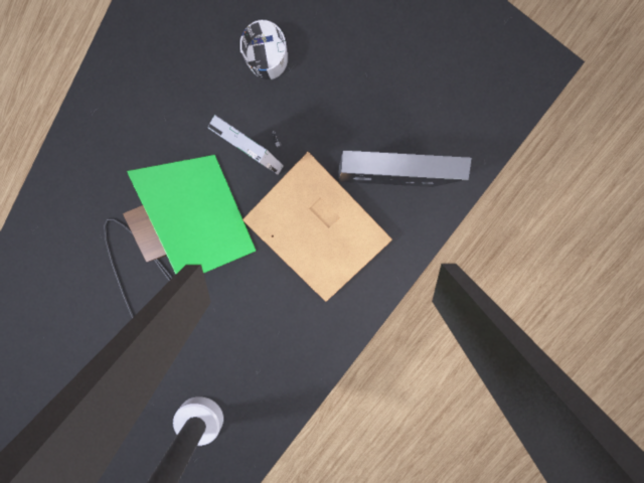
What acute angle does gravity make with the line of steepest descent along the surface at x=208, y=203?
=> around 55 deg
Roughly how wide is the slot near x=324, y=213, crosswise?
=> around 2.6 cm
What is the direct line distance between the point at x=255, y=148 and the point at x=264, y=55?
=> around 19.7 cm
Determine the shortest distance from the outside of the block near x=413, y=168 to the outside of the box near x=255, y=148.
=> around 9.5 cm
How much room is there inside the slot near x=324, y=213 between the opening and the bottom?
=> around 0.4 cm
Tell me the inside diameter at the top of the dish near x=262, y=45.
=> around 6.5 cm
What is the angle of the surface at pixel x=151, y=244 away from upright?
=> around 90 deg
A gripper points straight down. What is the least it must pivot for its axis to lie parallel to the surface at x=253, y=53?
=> around 89 deg
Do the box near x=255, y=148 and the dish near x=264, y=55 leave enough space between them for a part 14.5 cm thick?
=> no
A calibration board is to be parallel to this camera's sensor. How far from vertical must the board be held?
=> around 82 deg
